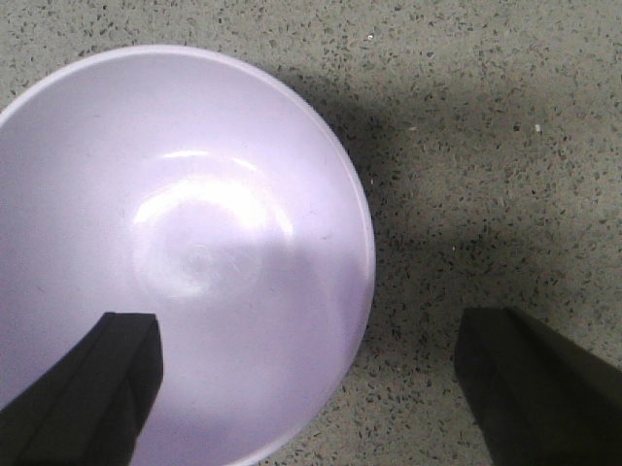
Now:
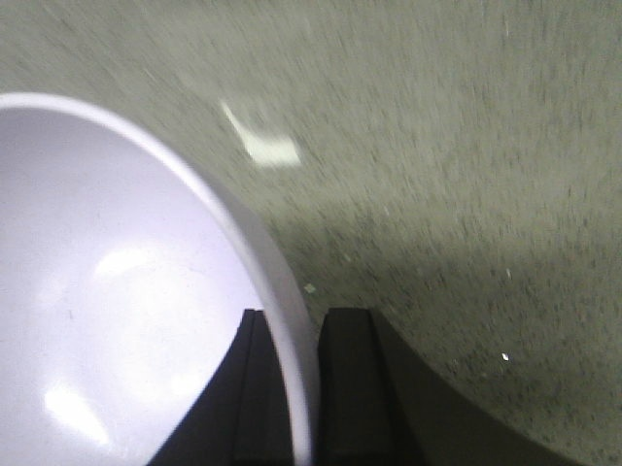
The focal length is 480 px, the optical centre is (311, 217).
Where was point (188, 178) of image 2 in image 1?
moved
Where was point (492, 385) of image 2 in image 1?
[505, 274]
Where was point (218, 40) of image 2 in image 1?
out of view
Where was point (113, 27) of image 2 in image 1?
out of view
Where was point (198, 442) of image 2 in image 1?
on the gripper
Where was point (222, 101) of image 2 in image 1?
out of view
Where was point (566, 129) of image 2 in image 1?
out of view
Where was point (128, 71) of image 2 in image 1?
out of view
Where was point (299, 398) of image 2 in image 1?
moved
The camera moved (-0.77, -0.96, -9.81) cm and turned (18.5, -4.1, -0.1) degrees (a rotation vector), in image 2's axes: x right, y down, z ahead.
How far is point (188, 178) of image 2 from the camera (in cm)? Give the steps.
In image 1: it moved, so can't triangulate
Depth by eye: about 9.4 cm
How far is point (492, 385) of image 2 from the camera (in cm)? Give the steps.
In image 1: (505, 274)
Lens distortion: small
With the camera's turn undone = (505, 274) rotated by (-18.5, 4.1, 0.1) degrees = (568, 449)
Shift in x = 568 - 492 = 76 px
Pixels from centre = 568 - 311 = 257 px
Depth = (focal length * move right - pixels from centre * move ahead) / shift = (480 * (-0.77) - 257 * (-9.81)) / 76 = (-369.6 - (-2521.17)) / 76 = 2151.57 / 76 = 28.3 cm
